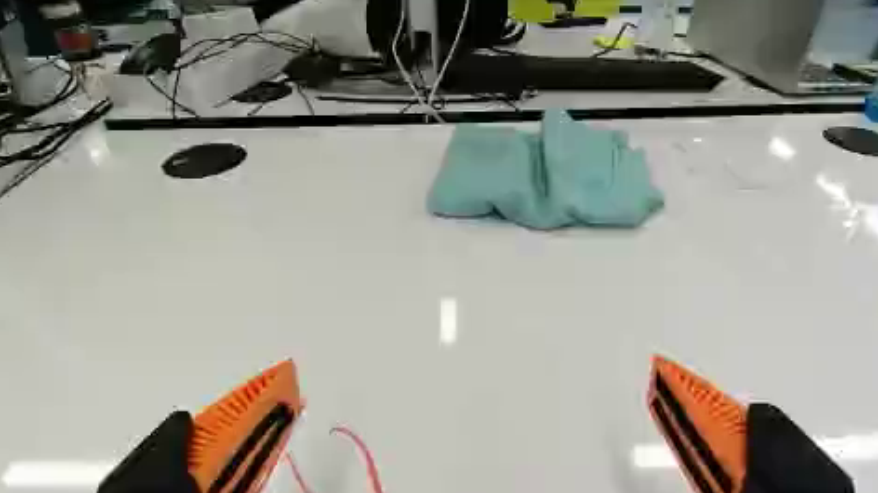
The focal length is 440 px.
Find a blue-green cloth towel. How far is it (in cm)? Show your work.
Pixel: (564, 173)
Opposite edges: (441, 169), (646, 169)
Apparent size = 646 - 441 = 205 px
Real size ~ 22.1 cm
Distance = focal length * real size / apparent size = 440 * 22.1 / 205 = 47.4 cm
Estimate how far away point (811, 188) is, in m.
0.485
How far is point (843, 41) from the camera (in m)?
2.237
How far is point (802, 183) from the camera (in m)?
0.495
